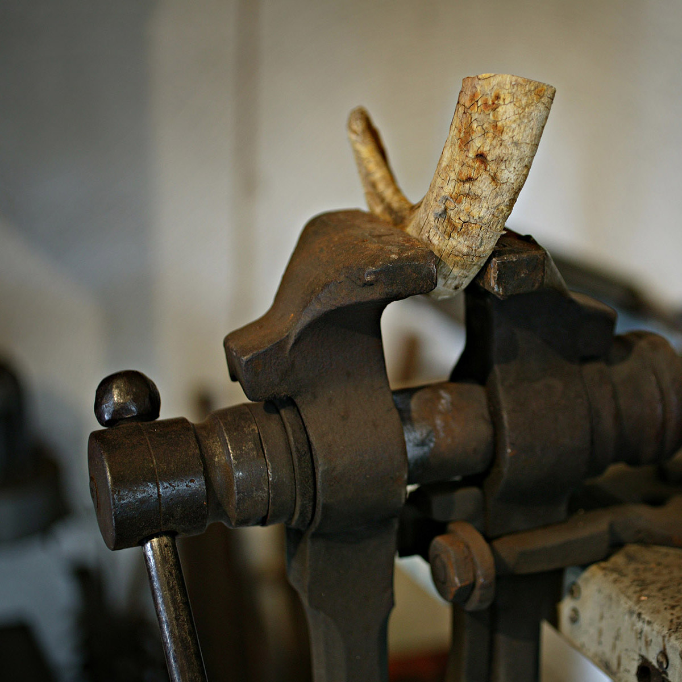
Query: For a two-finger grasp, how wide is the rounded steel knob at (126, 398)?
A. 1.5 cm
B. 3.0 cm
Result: B.
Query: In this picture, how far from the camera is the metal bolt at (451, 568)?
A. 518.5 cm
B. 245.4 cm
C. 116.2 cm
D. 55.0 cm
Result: D.
